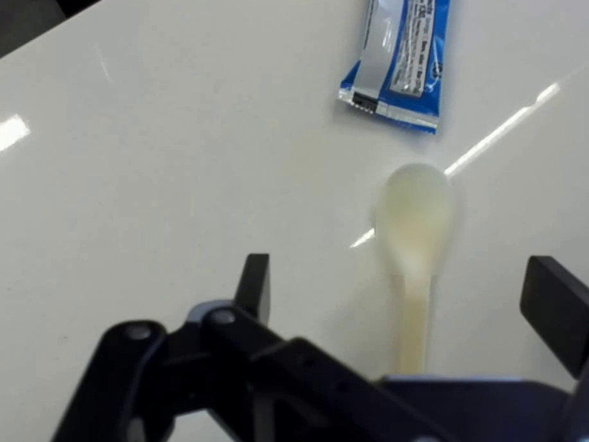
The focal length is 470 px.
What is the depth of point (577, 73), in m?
0.26
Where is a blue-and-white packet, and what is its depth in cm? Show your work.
Location: (405, 61)
Edge pixels: (360, 54), (443, 62)
Size in pixels = sqrt((443 - 360)^2 + (62 - 54)^2) = 83 px
Real size: about 4.2 cm
Depth = focal length * real size / size in pixels = 470 * 4.2 / 83 = 23.8 cm
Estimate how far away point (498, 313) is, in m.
0.23
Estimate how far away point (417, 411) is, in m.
0.08
